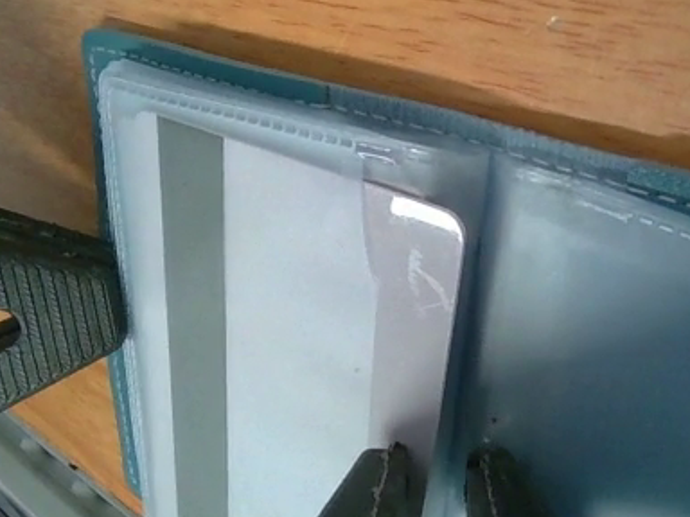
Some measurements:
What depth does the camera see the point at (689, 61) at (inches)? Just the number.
2.6
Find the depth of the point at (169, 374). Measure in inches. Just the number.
4.7
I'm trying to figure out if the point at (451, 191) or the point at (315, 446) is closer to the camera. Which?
point at (451, 191)
